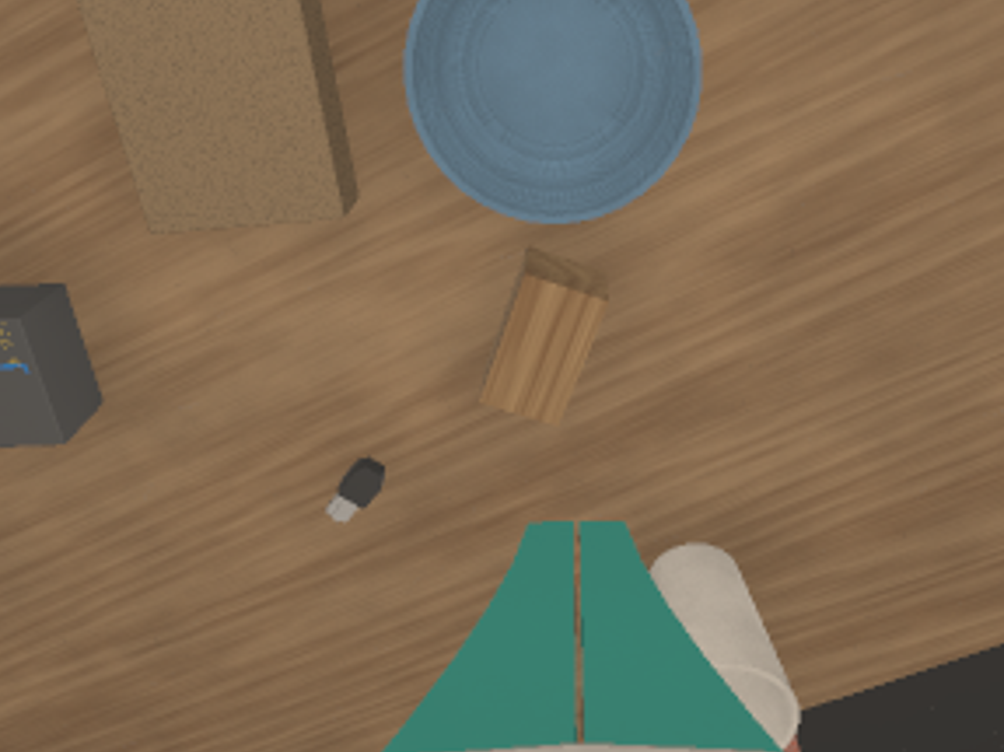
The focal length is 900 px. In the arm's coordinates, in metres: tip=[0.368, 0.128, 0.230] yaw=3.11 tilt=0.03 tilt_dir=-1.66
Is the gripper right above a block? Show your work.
Block: at (543, 337)
Spot straight below the gripper: (568, 86)
Offset right in the picture ≈ -0.012 m
Offset up in the picture ≈ -0.096 m
Picture right, in the arm's axes = (cos(yaw), sin(yaw)) = (cos(3.11), sin(3.11)) = (-1.000, 0.032)
Picture up, in the arm's axes = (-sin(yaw), cos(yaw)) = (-0.032, -1.000)
Move = offset right · picture right + offset up · picture up = -0.012 · (-1.000, 0.032) + (-0.096) · (-0.032, -1.000) = (0.015, 0.096) m
Target = tip + move = (0.368, 0.128) + (0.015, 0.096) = (0.383, 0.224) m
Length of the move = √(0.015² + 0.096²) = 0.097 m
Lined up (within 0.02 m)? 0.097 ≥ 0.02, so no
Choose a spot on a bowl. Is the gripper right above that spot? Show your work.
Bowl: at (554, 68)
Spot straight below the gripper: (568, 86)
Offset right in the picture ≈ -0.005 m
Offset up in the picture ≈ 0.007 m
Picture right, in the arm's axes = (cos(yaw), sin(yaw)) = (cos(3.11), sin(3.11)) = (-1.000, 0.032)
Picture up, in the arm's axes = (-sin(yaw), cos(yaw)) = (-0.032, -1.000)
Move = offset right · picture right + offset up · picture up = -0.005 · (-1.000, 0.032) + 0.007 · (-0.032, -1.000) = (0.005, -0.007) m
Target = tip + move = (0.368, 0.128) + (0.005, -0.007) = (0.373, 0.121) m
Length of the move = √(0.005² + (-0.007)²) = 0.009 m
Lined up (within 0.02 m)? 0.009 < 0.02, so yes
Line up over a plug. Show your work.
Plug: at (358, 487)
Spot straight below the gripper: (568, 86)
Offset right in the picture ≈ -0.104 m
Offset up in the picture ≈ -0.183 m
Picture right, in the arm's axes = (cos(yaw), sin(yaw)) = (cos(3.11), sin(3.11)) = (-1.000, 0.032)
Picture up, in the arm's axes = (-sin(yaw), cos(yaw)) = (-0.032, -1.000)
Move = offset right · picture right + offset up · picture up = -0.104 · (-1.000, 0.032) + (-0.183) · (-0.032, -1.000) = (0.110, 0.180) m
Target = tip + move = (0.368, 0.128) + (0.110, 0.180) = (0.478, 0.308) m
Length of the move = √(0.110² + 0.180²) = 0.211 m
Lined up before moving (within 0.02 m)? 0.211 ≥ 0.02, so no
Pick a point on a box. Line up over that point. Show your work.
Box: at (19, 365)
Spot straight below the gripper: (568, 86)
Offset right in the picture ≈ -0.230 m
Offset up in the picture ≈ -0.102 m
Picture right, in the arm's axes = (cos(yaw), sin(yaw)) = (cos(3.11), sin(3.11)) = (-1.000, 0.032)
Picture up, in the arm's axes = (-sin(yaw), cos(yaw)) = (-0.032, -1.000)
Move = offset right · picture right + offset up · picture up = -0.230 · (-1.000, 0.032) + (-0.102) · (-0.032, -1.000) = (0.233, 0.095) m
Target = tip + move = (0.368, 0.128) + (0.233, 0.095) = (0.601, 0.223) m
Length of the move = √(0.233² + 0.095²) = 0.252 m
Lined up before moving (within 0.02 m)? 0.252 ≥ 0.02, so no
